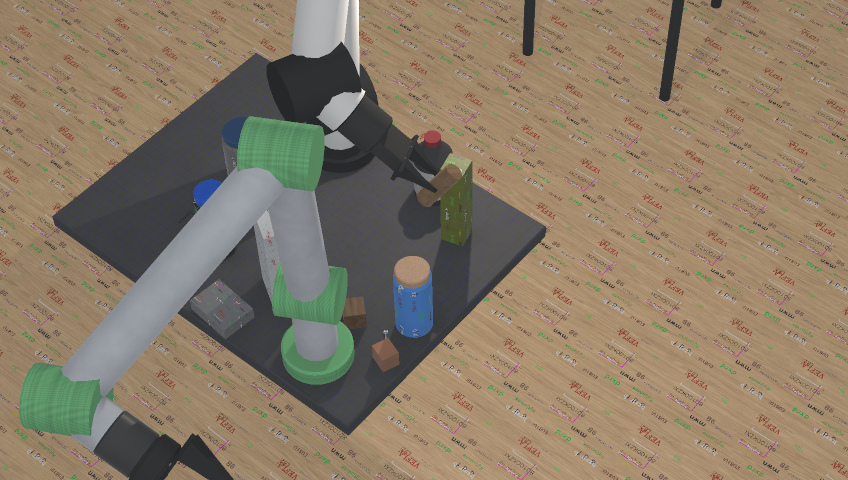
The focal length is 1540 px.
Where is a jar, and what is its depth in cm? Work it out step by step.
Location: (413, 296)
Edges: (394, 297), (432, 296)
Size in the image = sqrt((432 - 394)**2 + (297 - 296)**2) = 38 px
Real size ~ 6.2 cm
Depth = focal length * real size / size in the image = 1540 * 6.2 / 38 = 251.3 cm
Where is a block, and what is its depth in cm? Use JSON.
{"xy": [385, 354], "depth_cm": 251.7}
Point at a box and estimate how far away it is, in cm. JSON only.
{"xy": [457, 203], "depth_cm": 261.2}
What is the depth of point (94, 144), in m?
3.853
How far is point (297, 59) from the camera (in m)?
2.337
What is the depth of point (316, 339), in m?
2.463
